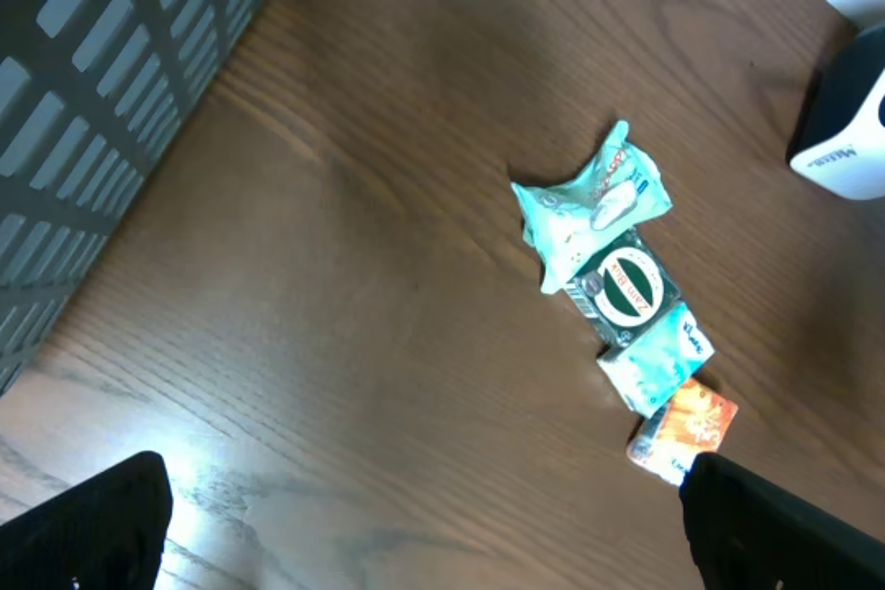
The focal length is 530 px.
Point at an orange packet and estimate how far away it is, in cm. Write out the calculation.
Location: (682, 433)
Edge pixels: (646, 468), (721, 396)
Apparent size = √((721 - 646)² + (468 - 396)²) = 104 px
Actual size ≈ 7.6 cm
Depth = focal length · actual size / apparent size = 530 · 7.6 / 104 = 38.7 cm
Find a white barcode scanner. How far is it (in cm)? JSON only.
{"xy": [867, 146], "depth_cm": 38.9}
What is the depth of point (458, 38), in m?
0.371
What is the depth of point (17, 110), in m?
0.154
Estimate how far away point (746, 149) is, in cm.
42.9
